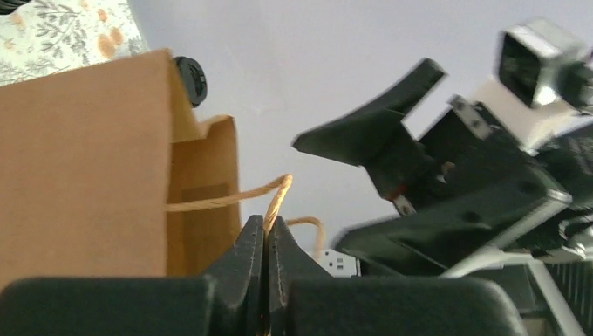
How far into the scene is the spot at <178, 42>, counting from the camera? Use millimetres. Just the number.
782
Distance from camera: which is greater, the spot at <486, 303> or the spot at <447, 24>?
spot at <447, 24>
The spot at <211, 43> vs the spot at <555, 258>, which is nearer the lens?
spot at <555, 258>
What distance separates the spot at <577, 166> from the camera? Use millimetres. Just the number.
268
